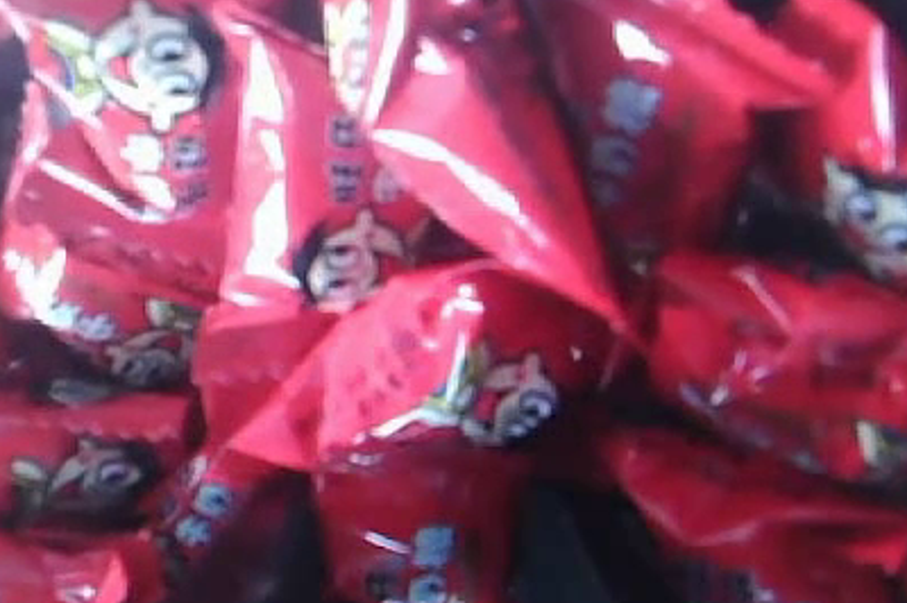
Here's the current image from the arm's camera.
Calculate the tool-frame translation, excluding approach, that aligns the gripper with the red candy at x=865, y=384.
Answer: Right by 3.6 cm, up by 3.0 cm.
